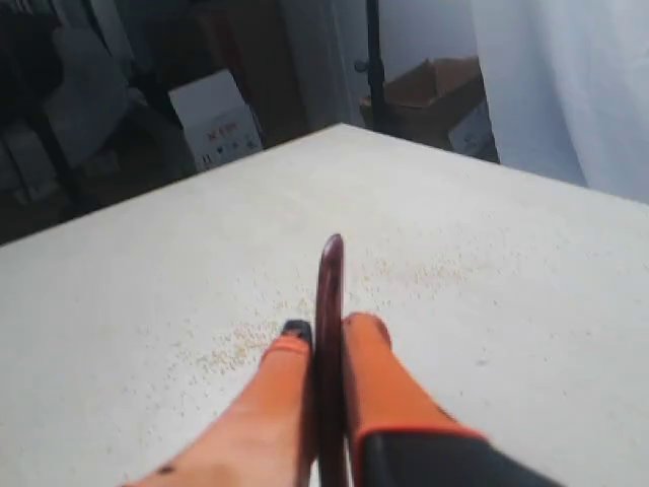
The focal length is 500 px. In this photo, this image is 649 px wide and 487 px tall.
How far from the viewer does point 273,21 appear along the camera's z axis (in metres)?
1.493

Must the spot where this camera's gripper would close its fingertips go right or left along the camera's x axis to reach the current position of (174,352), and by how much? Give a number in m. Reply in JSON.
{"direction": "left", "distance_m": 0.107}

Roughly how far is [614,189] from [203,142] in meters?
1.009

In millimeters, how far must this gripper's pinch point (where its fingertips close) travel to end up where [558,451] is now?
177

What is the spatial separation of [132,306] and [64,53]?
1205mm

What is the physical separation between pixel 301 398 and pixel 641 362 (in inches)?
10.49

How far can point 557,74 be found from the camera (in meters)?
0.617

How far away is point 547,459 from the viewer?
0.235m

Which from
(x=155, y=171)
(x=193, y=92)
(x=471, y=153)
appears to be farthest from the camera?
(x=155, y=171)

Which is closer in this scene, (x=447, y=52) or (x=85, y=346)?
(x=85, y=346)

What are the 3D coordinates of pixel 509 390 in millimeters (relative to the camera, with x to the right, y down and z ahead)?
(101, 92, 275)

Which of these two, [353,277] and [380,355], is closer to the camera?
[380,355]

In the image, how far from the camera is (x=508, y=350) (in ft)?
0.985

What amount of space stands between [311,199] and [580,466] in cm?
36.7

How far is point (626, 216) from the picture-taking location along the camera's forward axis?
1.316ft

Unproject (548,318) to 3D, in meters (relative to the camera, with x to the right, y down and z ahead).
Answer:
(0.142, 0.061, 0.318)

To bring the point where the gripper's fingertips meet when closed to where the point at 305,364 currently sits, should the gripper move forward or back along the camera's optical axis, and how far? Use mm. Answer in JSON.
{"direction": "back", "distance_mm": 28}

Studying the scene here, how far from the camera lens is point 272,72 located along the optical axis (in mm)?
1524

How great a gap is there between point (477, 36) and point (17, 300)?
592mm

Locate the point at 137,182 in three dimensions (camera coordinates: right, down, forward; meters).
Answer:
(-0.549, -0.118, 1.484)

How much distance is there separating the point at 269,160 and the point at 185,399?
0.419 metres

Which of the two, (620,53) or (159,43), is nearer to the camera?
(620,53)

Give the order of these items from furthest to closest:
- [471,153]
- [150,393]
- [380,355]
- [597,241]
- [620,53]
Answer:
[471,153] → [620,53] → [597,241] → [150,393] → [380,355]

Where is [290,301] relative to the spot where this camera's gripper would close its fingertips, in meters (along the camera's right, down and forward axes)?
(-0.027, 0.028, 0.264)

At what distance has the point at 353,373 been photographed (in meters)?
0.088

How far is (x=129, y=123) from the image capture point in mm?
1439

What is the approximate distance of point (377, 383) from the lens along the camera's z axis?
8.1cm
